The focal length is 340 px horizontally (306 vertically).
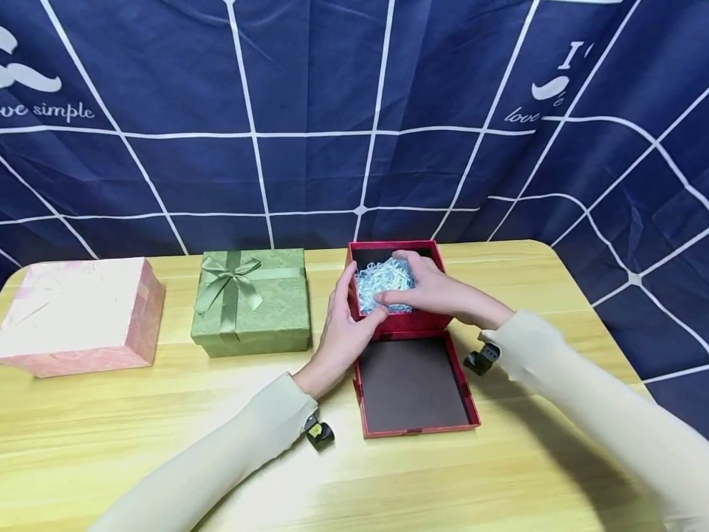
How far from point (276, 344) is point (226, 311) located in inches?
3.48

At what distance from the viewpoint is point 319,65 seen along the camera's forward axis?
14.65 inches

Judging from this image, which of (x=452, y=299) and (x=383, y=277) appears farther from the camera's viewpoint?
(x=383, y=277)

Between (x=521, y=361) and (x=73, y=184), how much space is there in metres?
0.614

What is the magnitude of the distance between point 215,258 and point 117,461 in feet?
1.014

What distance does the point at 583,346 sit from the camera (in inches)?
23.47

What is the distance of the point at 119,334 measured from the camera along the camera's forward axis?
1.369 feet

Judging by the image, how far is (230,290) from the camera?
468 mm

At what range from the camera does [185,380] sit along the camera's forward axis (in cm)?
48.6

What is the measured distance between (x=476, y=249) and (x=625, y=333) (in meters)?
0.289

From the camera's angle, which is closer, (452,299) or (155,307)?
(452,299)

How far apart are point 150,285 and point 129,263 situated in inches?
1.80

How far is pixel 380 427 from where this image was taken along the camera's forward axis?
0.471 meters

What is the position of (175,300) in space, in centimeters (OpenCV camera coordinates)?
(-29.8, 6.3, 56.0)

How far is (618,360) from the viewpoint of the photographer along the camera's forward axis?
1.922ft

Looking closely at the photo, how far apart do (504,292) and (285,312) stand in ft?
1.356

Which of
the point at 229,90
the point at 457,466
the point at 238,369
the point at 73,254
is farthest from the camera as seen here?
the point at 73,254

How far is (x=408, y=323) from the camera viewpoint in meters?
0.520

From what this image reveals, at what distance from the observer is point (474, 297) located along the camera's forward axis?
0.421 m

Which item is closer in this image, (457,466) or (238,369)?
(457,466)

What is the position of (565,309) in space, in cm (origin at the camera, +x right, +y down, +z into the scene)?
(38.3, 8.8, 64.1)

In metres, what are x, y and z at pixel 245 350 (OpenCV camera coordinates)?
(-0.154, 0.133, 0.482)

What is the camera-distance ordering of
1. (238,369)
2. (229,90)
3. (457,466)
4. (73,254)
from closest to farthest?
1. (229,90)
2. (457,466)
3. (238,369)
4. (73,254)
